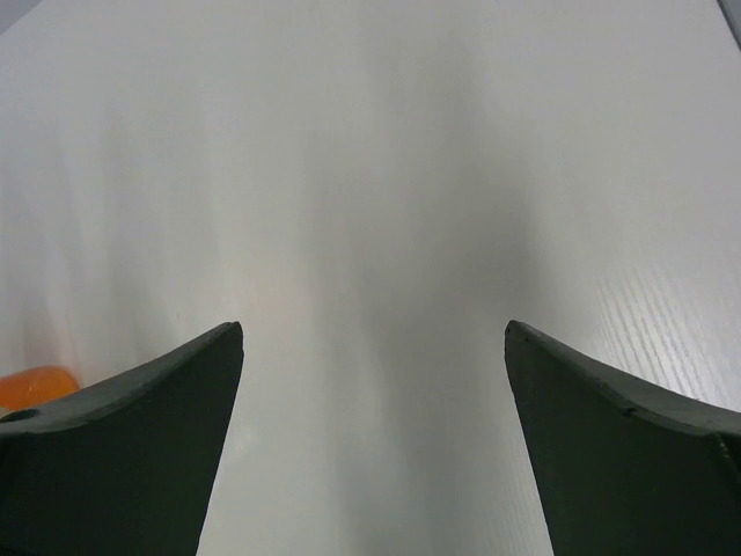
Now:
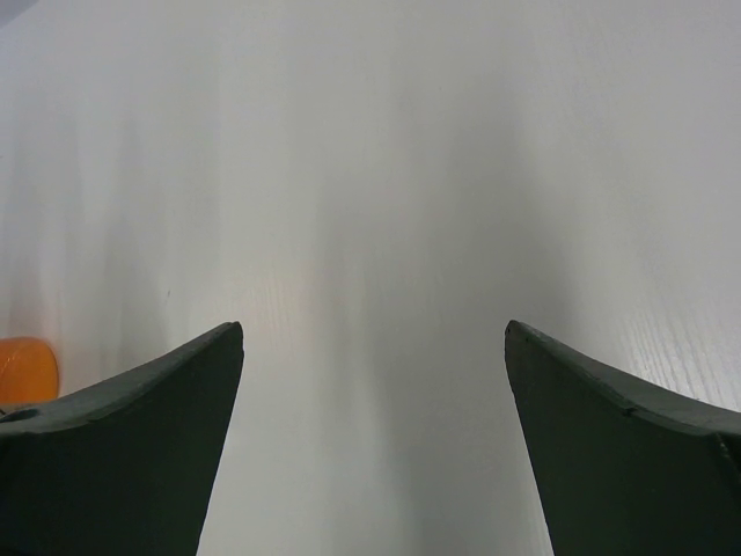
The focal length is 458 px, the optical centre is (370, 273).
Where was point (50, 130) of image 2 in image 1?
[34, 163]
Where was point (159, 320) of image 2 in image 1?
[171, 339]
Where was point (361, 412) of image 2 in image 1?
[366, 405]
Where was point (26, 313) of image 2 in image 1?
[39, 342]
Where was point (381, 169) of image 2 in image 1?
[361, 188]
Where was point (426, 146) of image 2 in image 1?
[399, 164]
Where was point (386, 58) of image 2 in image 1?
[354, 82]
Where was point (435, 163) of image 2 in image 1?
[409, 180]
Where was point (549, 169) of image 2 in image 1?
[509, 181]
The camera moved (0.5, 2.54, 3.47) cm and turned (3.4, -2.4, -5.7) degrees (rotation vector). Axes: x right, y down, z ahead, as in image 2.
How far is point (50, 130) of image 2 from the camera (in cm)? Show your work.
Same point in image 1: (34, 163)
Lens distortion: small
With the camera's turn undone = (34, 163) rotated by (-3.4, 2.4, 5.7) degrees = (78, 164)
Shift in y = 164 − 130 = 34 px
Pixels from centre = 164 − 273 = -109 px
Depth = (focal length × move down − pixels from centre × move ahead) / shift = (458 × 2.54 − (-109) × 3.47) / 34 = (1163.32 − (-378.23)) / 34 = 1541.55 / 34 = 45.3 cm
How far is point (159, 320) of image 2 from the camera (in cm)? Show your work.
Same point in image 1: (171, 339)
Lens distortion: small
With the camera's turn undone = (171, 339) rotated by (-3.4, 2.4, 5.7) degrees = (185, 346)
Shift in x = 185 − 159 = 26 px
Pixels from centre = 185 − 370 = -185 px
Depth = (focal length × move right − pixels from centre × move ahead) / shift = (458 × 0.5 − (-185) × 3.47) / 26 = (229 − (-641.95)) / 26 = 870.95 / 26 = 33.5 cm
